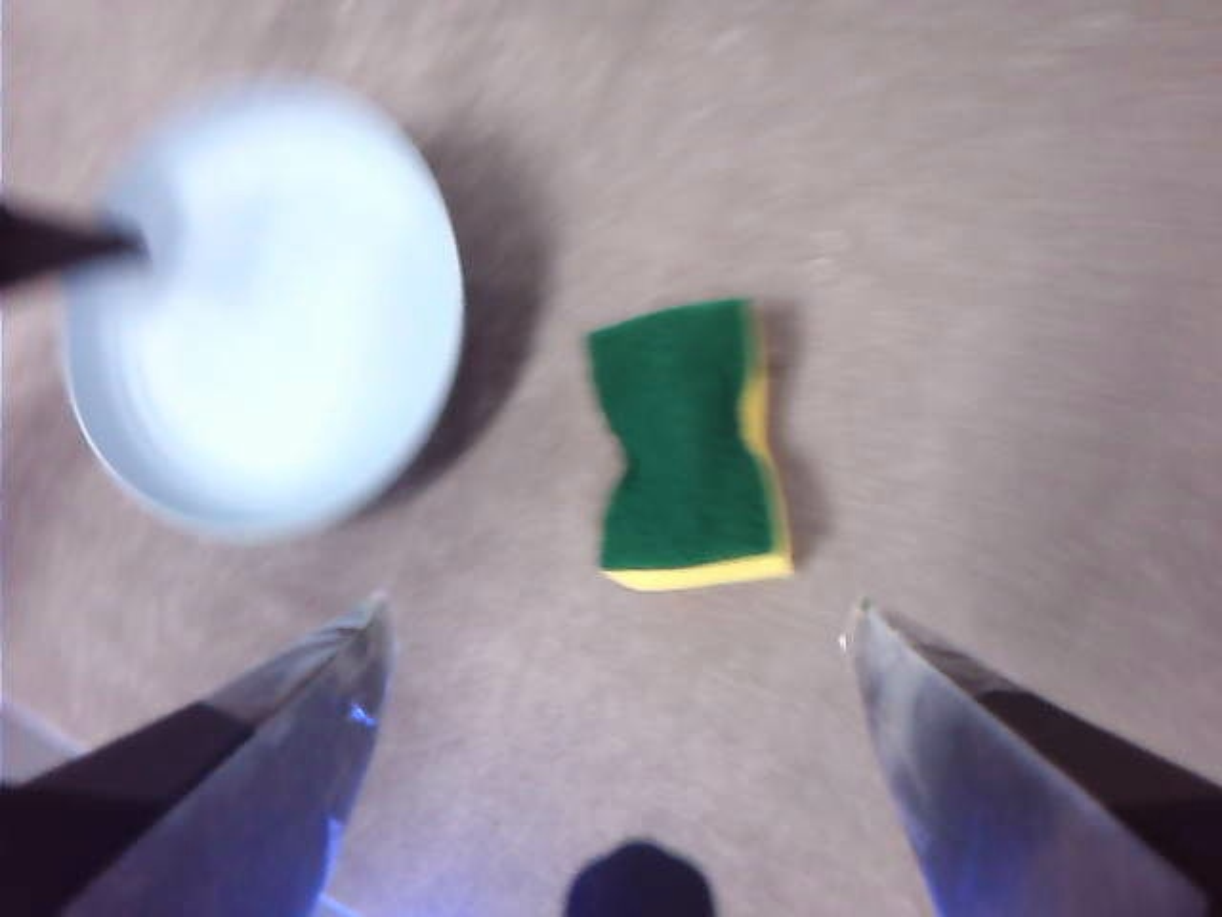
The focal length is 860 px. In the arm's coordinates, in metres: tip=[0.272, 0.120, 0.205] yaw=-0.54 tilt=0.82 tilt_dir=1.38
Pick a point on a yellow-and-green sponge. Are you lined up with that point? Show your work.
Yellow-and-green sponge: at (688, 446)
Spot straight below the gripper: (821, 752)
Offset right in the picture ≈ -0.034 m
Offset up in the picture ≈ 0.102 m
Picture right, in the arm's axes = (cos(yaw), sin(yaw)) = (cos(-0.54), sin(-0.54)) = (0.858, -0.514)
Picture up, in the arm's axes = (-sin(yaw), cos(yaw)) = (0.514, 0.858)
Move = offset right × picture right + offset up × picture up = -0.034 × (0.858, -0.514) + 0.102 × (0.514, 0.858) = (0.023, 0.105) m
New position = tip + move = (0.272, 0.120) + (0.023, 0.105) = (0.295, 0.225) m
Length of the move = √(0.023² + 0.105²) = 0.107 m
Lined up (within 0.02 m)? 0.107 ≥ 0.02, so no
